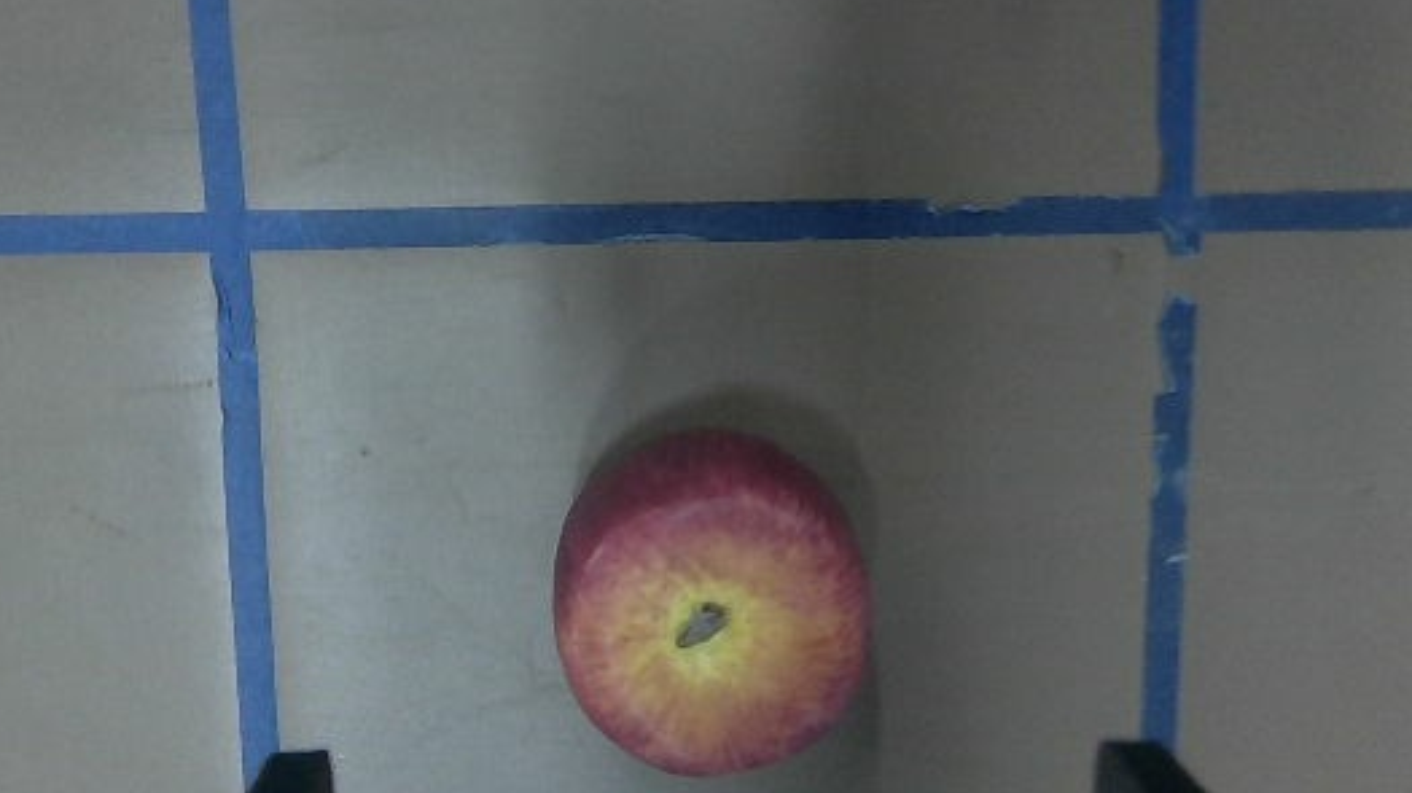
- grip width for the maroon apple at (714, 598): 6.5 centimeters
